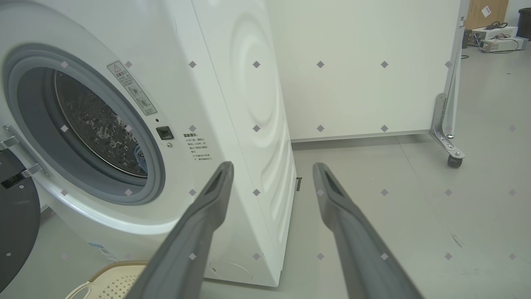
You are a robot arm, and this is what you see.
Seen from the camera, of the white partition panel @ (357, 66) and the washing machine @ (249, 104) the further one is the white partition panel.
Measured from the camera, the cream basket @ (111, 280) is 500 mm away.
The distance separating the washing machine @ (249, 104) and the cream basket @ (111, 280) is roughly 563 mm.
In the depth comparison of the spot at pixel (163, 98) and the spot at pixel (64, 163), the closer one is the spot at pixel (163, 98).
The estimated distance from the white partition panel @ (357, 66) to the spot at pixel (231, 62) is 582 mm.
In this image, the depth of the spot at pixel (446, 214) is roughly 569 mm.
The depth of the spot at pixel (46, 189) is 456 mm.
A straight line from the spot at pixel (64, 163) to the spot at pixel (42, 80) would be 175 mm long.
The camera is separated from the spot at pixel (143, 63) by 231 mm.
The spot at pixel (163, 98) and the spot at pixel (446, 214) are 772 mm apart.
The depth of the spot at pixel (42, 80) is 366 mm.
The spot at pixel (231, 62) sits 320 mm from the camera.
